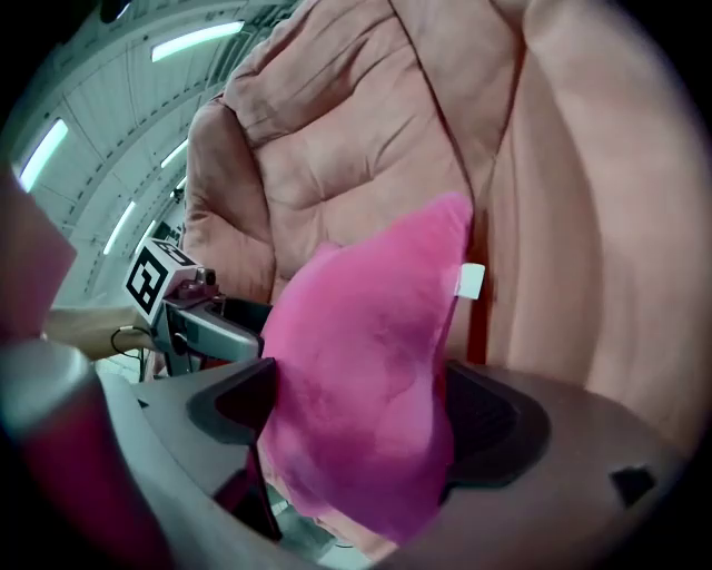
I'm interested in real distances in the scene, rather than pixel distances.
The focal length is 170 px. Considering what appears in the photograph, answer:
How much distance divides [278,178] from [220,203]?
0.12 meters

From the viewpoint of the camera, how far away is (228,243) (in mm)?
262

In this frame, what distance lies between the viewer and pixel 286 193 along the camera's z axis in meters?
0.28

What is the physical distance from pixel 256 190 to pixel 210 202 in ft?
0.31

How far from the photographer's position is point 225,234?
26.2 cm

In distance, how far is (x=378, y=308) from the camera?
0.358ft

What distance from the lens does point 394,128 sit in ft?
0.54

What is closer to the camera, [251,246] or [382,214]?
[382,214]

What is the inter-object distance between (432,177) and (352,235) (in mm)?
132

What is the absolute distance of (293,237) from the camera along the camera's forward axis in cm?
29.8

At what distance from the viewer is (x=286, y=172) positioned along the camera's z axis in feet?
0.85

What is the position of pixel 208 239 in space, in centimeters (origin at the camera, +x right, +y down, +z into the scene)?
(-27.2, -7.7, 24.5)

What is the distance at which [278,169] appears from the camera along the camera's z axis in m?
0.26

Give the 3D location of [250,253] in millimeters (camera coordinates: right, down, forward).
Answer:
(-201, -54, 286)

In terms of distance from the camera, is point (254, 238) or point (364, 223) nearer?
point (364, 223)

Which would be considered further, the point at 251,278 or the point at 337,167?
the point at 251,278

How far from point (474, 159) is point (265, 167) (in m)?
0.35

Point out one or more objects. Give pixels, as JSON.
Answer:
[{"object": "pillow", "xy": [367, 380]}]
